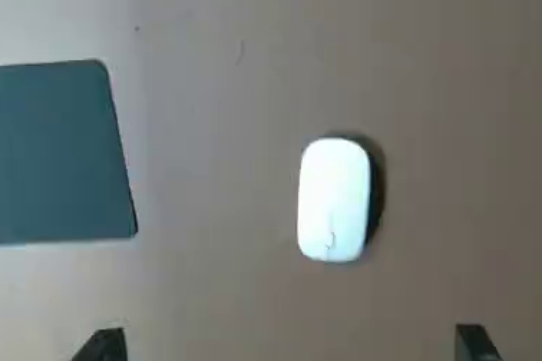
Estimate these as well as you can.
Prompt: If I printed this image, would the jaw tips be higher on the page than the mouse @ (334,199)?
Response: no

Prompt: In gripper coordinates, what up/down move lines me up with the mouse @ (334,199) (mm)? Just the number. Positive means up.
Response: -32

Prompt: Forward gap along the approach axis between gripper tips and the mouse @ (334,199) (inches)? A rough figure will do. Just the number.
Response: 12

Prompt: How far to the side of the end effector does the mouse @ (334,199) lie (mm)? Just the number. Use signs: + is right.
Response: +15

